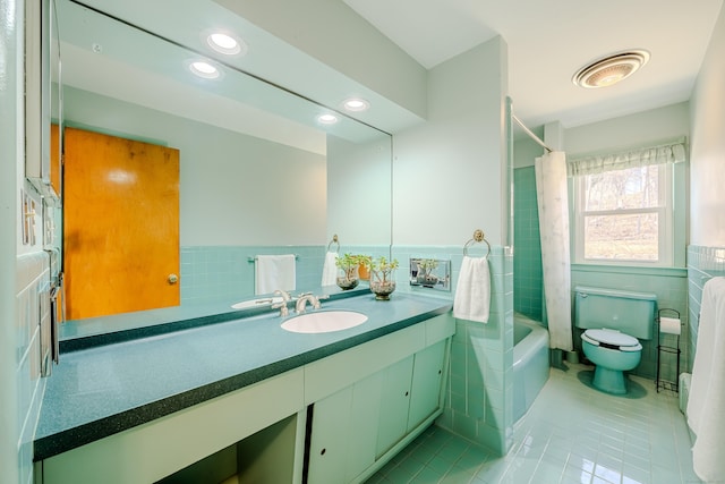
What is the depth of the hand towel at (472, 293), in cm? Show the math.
Opposite edges: (475, 256), (470, 321)
Actual span ≈ 36.7 cm
Span in the image = √((475 − 470)² + (321 − 256)²) = 65 px
Focal length ≈ 300 px
Depth = focal length × actual span / span in the image = 300 × 36.7 / 65 = 169.4 cm
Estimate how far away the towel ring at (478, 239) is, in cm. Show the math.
Opposite edges: (462, 248), (491, 248)
Actual span ≈ 16.4 cm
Span in the image = 491 − 462 = 29 px
Depth = focal length × actual span / span in the image = 300 × 16.4 / 29 = 169.7 cm
